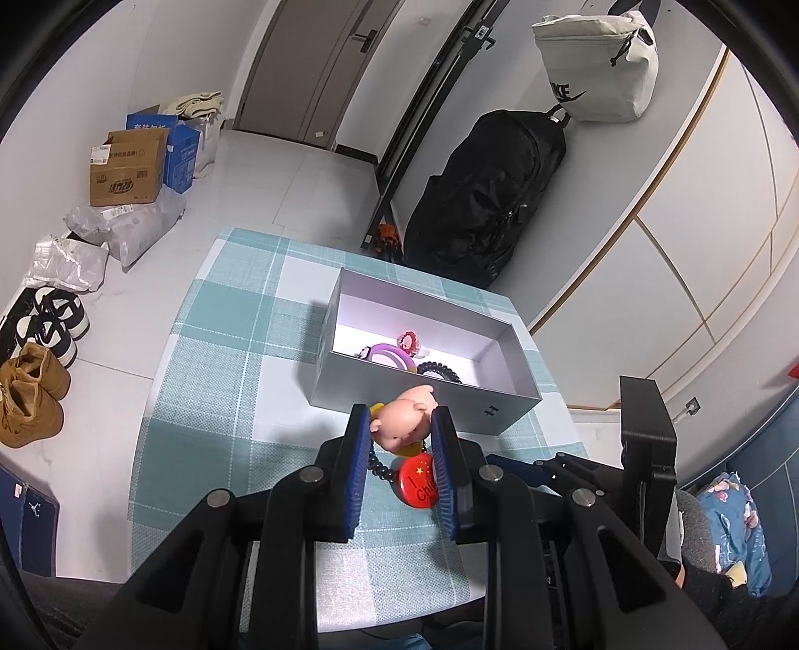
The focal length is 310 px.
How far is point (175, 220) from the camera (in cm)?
82.5
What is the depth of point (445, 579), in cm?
16.3
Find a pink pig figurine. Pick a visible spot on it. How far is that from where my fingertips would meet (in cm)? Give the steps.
Where the fingertips would meet: pixel (398, 421), depth ≈ 13.1 cm
Pink pig figurine: pixel (400, 423), depth ≈ 11.6 cm
Forward = object depth − fingertip depth = 11.6 − 13.1 = -1.5 cm
Right of the fingertips ≈ 0.1 cm
Down from the fingertips ≈ -0.3 cm
Straight-line distance = √(forward² + right² + down²) = √((-1.5)² + 0.1² + (-0.3)²) = 1.5 cm
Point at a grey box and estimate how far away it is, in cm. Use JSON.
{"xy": [367, 310], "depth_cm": 27.9}
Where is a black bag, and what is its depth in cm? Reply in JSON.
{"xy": [470, 217], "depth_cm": 53.5}
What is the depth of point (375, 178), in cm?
198.1
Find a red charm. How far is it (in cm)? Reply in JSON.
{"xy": [414, 477], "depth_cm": 20.2}
